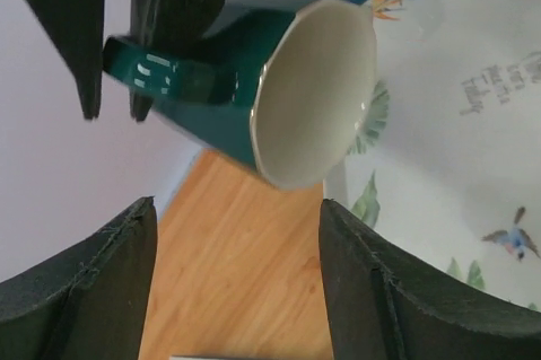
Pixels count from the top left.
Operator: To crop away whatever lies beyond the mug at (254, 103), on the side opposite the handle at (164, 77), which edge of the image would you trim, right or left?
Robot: right
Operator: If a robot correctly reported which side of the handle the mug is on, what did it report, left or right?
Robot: right
